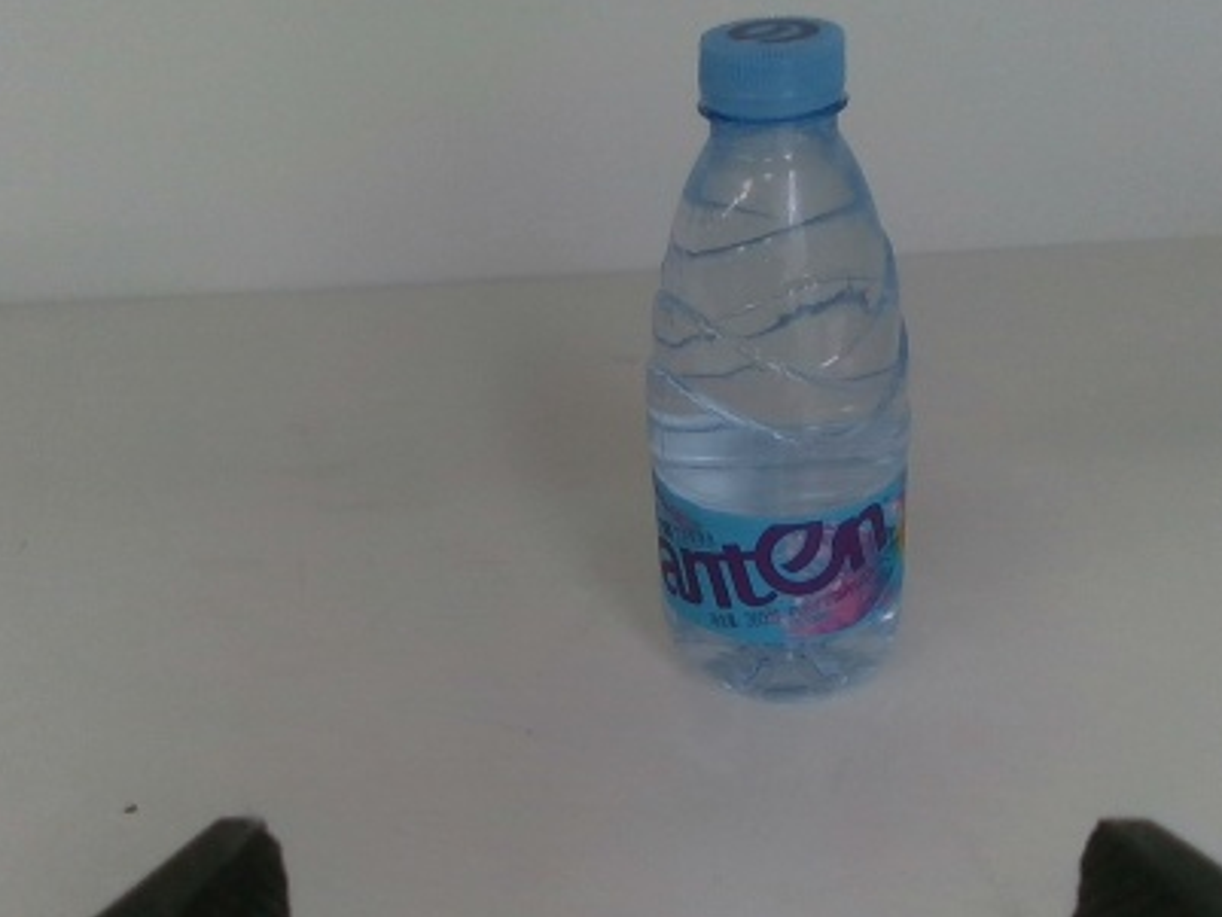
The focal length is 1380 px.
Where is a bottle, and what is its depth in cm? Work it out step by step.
Position in the image: (775, 315)
Edges: (649, 363), (905, 353)
Apparent span = √((905 − 649)² + (363 − 353)²) = 256 px
True span ≈ 6.0 cm
Depth = focal length × true span / apparent span = 1380 × 6.0 / 256 = 32.3 cm
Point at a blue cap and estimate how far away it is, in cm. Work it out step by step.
Position in the image: (775, 56)
Edges: (699, 70), (842, 70)
Apparent span = 842 − 699 = 143 px
True span ≈ 3.0 cm
Depth = focal length × true span / apparent span = 1380 × 3.0 / 143 = 29.0 cm
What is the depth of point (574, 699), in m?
0.378
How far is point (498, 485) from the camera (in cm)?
47.7
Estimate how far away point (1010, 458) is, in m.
0.463
